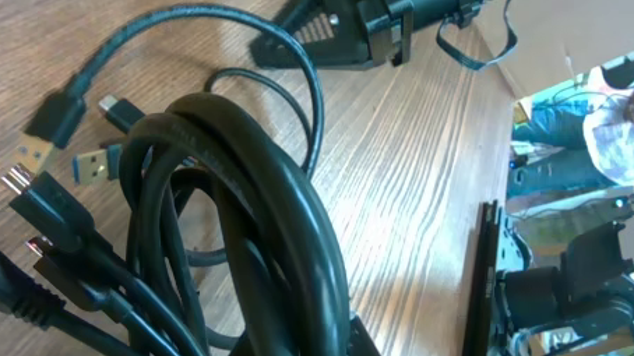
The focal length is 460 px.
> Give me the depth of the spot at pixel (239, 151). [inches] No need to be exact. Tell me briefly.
3 inches.
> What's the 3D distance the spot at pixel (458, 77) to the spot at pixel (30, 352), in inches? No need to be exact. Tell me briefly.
Just about 26 inches.
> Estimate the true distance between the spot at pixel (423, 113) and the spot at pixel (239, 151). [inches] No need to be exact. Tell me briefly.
About 20 inches, straight-line.
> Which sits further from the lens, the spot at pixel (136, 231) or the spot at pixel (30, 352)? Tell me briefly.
The spot at pixel (30, 352) is the more distant one.
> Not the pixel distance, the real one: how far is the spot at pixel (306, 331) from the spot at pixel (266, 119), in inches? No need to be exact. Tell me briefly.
It comes to 11 inches.
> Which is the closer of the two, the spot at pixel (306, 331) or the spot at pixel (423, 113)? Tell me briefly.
That's the spot at pixel (306, 331).
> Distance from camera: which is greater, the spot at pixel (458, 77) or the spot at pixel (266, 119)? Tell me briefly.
The spot at pixel (458, 77) is more distant.
